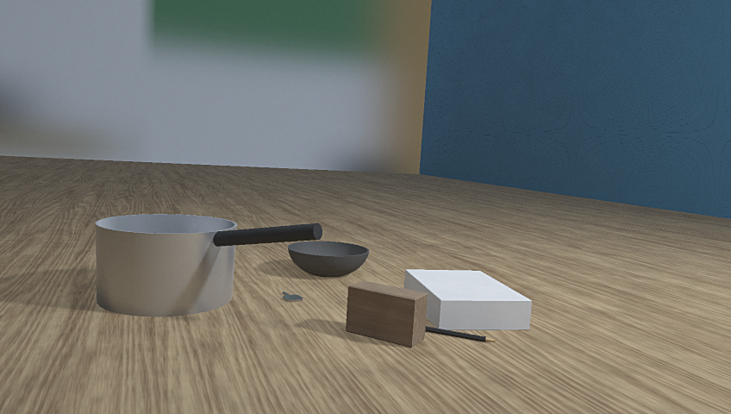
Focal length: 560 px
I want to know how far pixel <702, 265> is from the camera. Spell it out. one hundred forty-three centimetres
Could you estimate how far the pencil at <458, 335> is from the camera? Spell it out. seventy-five centimetres
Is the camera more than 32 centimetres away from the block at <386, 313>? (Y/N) Y
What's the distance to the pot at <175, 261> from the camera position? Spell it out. seventy-six centimetres
